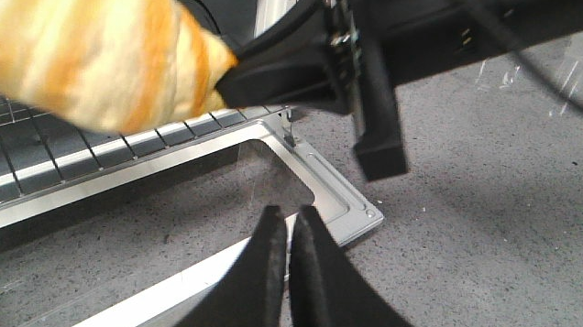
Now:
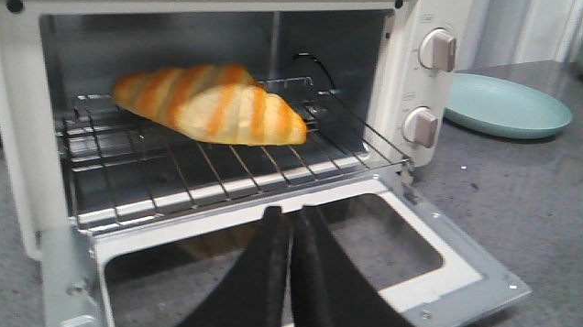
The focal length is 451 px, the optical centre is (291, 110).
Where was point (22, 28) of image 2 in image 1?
out of view
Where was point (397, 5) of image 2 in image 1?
out of view
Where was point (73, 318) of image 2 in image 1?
out of view
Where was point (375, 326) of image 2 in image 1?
on the gripper
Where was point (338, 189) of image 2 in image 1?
[222, 136]
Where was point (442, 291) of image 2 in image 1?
hidden
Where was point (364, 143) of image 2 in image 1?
hidden
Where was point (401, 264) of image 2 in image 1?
[281, 201]
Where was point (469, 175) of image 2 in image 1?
hidden
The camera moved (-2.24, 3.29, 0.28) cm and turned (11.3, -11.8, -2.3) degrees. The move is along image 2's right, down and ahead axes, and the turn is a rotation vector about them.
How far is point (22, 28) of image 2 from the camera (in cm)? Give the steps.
Same point in image 1: out of view, so can't triangulate
Estimated depth: about 24.6 cm
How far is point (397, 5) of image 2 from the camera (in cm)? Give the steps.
Same point in image 1: out of view, so can't triangulate
Estimated depth: about 35.6 cm
